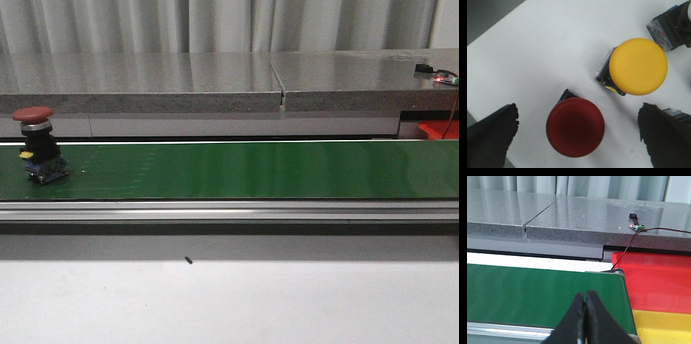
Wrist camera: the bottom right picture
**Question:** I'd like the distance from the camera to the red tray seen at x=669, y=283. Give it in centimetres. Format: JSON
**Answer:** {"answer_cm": 50.8}

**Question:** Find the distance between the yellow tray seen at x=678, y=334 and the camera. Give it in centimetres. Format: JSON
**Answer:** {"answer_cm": 35.8}

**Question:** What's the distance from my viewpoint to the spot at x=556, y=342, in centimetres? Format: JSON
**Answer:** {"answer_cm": 7.0}

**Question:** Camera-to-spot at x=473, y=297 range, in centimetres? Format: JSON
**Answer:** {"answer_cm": 31.9}

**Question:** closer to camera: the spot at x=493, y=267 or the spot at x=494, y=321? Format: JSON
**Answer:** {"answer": "spot at x=494, y=321"}

